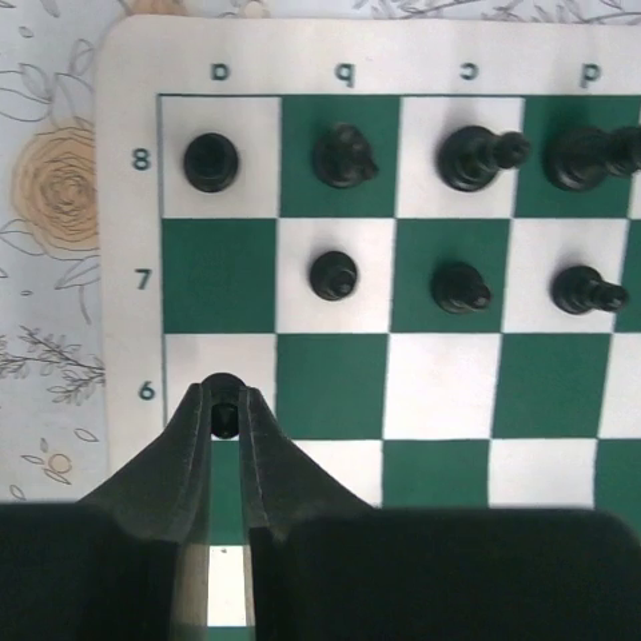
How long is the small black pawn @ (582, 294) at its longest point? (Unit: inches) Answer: Best guess, 0.9 inches.
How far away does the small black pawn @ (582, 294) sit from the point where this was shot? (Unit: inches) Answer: The camera is 6.8 inches from the small black pawn @ (582, 294).
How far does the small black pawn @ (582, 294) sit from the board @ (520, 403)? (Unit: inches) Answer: Approximately 1.6 inches.
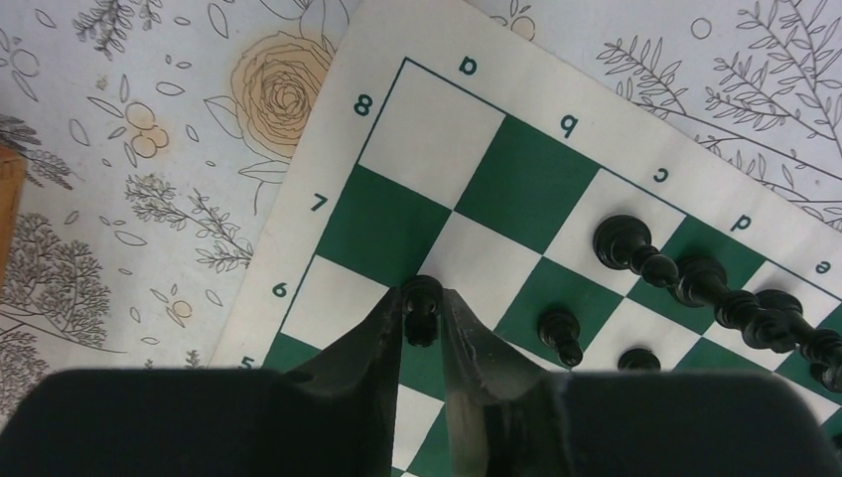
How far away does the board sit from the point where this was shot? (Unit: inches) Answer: The camera is 5.7 inches from the board.
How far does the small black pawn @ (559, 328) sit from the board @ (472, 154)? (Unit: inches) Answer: Approximately 2.8 inches.
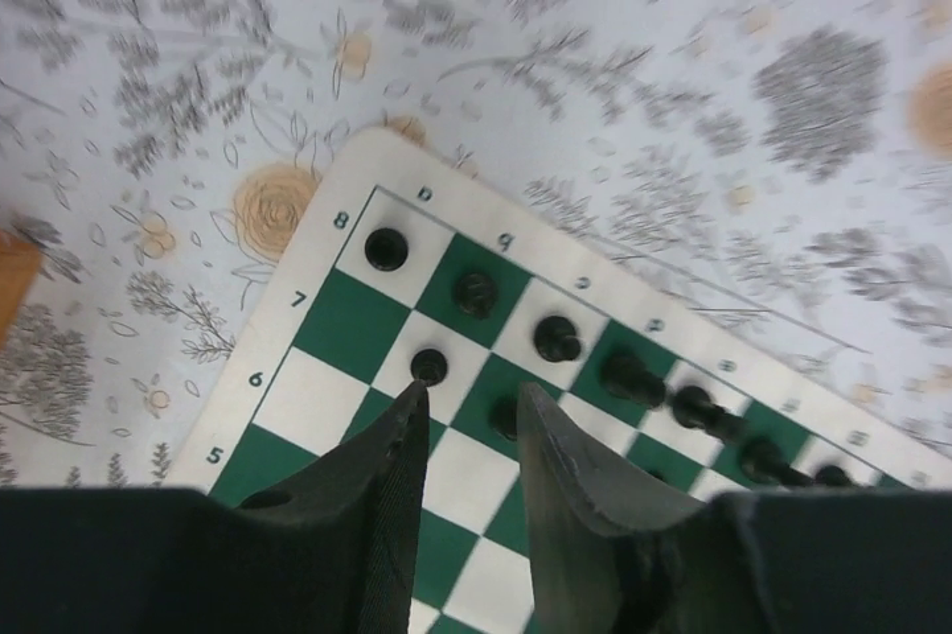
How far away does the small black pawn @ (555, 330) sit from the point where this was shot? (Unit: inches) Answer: The camera is 9.3 inches from the small black pawn @ (555, 330).
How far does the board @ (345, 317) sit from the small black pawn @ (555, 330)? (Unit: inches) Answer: Approximately 3.4 inches.
